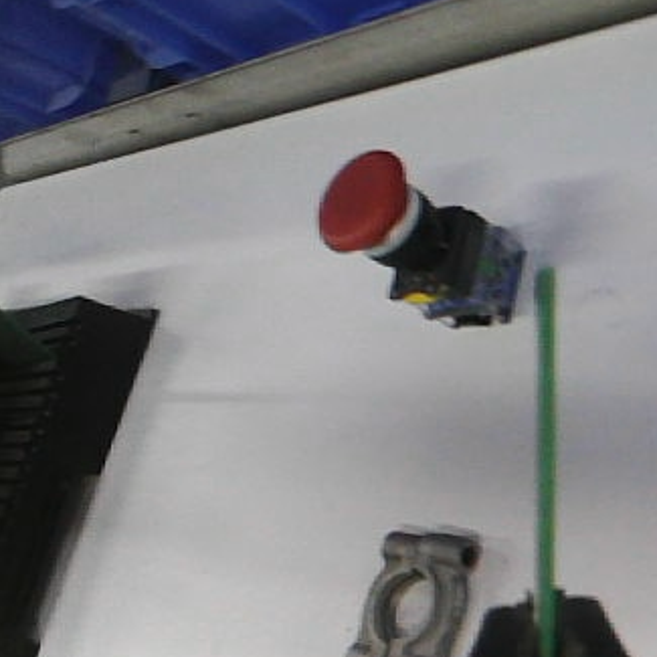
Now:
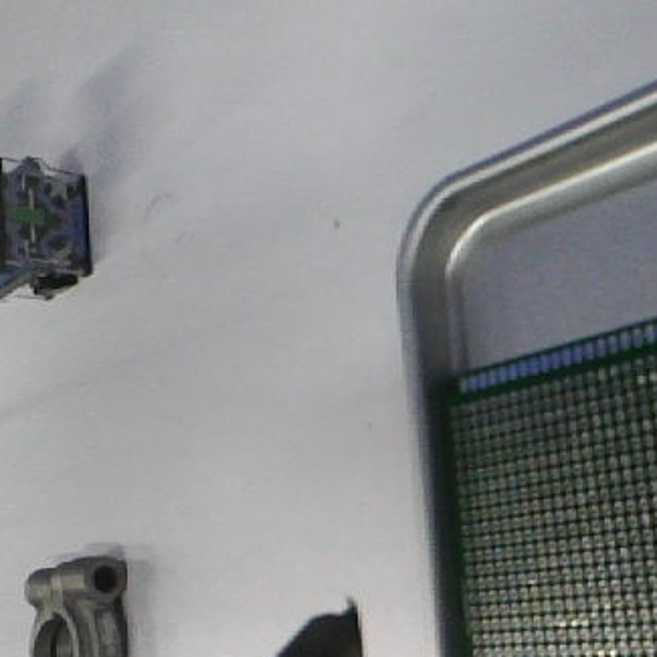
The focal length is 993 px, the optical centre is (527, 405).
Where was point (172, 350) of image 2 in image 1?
[581, 404]
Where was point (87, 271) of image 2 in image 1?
[505, 320]
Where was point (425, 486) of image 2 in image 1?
out of view
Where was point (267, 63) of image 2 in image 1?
out of view
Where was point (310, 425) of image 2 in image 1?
out of view
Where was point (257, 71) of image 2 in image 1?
out of view
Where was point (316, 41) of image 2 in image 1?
out of view
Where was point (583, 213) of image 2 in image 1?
out of view
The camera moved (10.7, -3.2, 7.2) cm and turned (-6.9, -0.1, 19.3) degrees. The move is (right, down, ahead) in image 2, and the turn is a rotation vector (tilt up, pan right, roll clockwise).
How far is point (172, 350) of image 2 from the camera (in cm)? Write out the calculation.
In image 1: (581, 404)
Lens distortion: small
Corrected for the turn = (581, 404) rotated by (6.9, 0.1, -19.3) degrees = (560, 268)
Parallax in x = 560 - 172 = 388 px
Pixels from centre = 560 - 527 = 33 px
Depth = (focal length * move right - pixels from centre * move ahead) / parallax = (993 * 10.7 - 33 * 7.2) / 388 = (10625.1 - 237.6) / 388 = 10387.5 / 388 = 26.8 cm
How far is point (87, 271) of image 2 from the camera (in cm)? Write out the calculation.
In image 1: (505, 320)
Lens distortion: small
Corrected for the turn = (505, 320) rotated by (6.9, 0.1, -19.3) degrees = (459, 212)
Parallax in x = 459 - 87 = 372 px
Pixels from centre = 459 - 527 = -68 px
Depth = (focal length * move right - pixels from centre * move ahead) / parallax = (993 * 10.7 - (-68) * 7.2) / 372 = (10625.1 - (-489.6)) / 372 = 11114.7 / 372 = 29.9 cm
